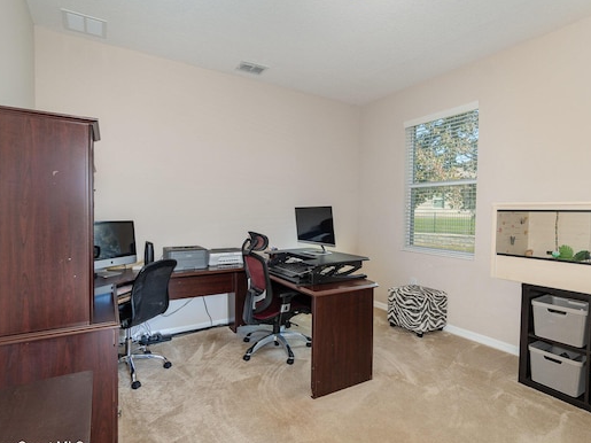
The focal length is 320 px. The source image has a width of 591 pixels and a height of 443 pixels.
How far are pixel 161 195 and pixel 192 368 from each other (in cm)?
175

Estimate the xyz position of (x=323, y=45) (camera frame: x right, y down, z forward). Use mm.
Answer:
(259, -1658, 3034)

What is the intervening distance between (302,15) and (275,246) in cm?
252

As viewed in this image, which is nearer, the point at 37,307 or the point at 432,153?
the point at 37,307

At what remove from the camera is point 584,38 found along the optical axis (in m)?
2.59

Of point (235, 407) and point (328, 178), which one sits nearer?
point (235, 407)

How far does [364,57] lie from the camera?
129 inches

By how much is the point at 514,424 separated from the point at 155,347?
9.89 feet

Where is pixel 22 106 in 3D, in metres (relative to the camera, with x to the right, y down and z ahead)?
(-1.95, -0.83, 2.30)

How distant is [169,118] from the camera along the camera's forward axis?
3419 millimetres

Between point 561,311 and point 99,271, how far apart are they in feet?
12.3

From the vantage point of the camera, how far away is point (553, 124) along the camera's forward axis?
2784 mm

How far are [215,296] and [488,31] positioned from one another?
3.75m

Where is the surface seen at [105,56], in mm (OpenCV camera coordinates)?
(-1830, -1583, 3095)

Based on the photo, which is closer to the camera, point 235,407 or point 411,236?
point 235,407

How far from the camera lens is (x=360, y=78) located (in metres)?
3.79

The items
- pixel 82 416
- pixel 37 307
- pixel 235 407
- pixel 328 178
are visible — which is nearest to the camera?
pixel 82 416

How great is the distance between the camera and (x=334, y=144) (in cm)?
461

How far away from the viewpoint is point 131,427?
1.99 meters

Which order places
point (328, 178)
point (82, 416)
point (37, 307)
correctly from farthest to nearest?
1. point (328, 178)
2. point (37, 307)
3. point (82, 416)

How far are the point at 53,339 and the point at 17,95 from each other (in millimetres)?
1728

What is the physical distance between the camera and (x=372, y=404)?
2.25 meters

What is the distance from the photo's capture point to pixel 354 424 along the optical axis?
2.04 metres
